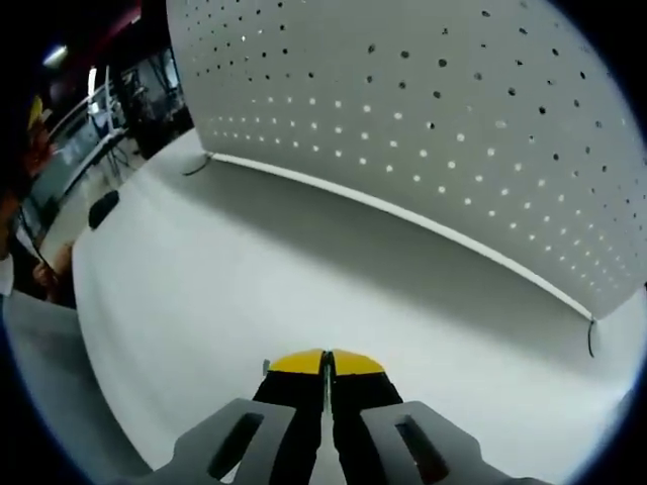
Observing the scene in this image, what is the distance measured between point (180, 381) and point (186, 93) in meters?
0.372

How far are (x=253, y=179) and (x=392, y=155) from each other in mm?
179

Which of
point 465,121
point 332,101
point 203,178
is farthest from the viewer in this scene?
point 203,178

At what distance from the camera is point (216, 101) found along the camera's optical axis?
0.202 m

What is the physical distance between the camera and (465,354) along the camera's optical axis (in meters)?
0.129

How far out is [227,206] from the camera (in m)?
0.230

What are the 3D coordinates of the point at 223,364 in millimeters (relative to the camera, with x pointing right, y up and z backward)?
(-78, -86, -132)

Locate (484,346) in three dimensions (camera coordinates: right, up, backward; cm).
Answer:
(13.1, -8.0, -12.9)

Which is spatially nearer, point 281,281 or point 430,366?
point 430,366

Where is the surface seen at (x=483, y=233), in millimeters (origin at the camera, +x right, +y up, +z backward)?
(150, 16, -165)

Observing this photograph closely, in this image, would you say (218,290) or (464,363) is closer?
(464,363)

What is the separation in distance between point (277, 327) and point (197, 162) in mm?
326

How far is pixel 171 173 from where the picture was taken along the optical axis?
299 millimetres

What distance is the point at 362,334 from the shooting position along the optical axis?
14.6 cm

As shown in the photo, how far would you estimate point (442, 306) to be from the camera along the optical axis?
0.154m

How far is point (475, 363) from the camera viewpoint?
0.123 meters

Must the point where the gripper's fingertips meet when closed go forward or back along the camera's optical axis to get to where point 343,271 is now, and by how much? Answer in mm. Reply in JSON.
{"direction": "forward", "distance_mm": 49}

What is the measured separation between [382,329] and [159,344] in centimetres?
19.5

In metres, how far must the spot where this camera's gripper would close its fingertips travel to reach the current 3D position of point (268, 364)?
0.060

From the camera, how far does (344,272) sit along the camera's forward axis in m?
0.176

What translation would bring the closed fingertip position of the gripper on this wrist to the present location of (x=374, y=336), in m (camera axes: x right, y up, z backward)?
(0.023, -0.008, -0.017)

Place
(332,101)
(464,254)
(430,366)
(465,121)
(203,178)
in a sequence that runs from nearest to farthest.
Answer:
(465,121)
(430,366)
(332,101)
(464,254)
(203,178)

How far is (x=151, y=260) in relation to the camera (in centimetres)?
18.9

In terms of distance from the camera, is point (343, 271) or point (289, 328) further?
point (343, 271)

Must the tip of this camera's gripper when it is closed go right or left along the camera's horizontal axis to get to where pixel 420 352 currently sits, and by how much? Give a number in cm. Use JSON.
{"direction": "right", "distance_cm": 5.7}

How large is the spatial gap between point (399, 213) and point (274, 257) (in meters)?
0.130
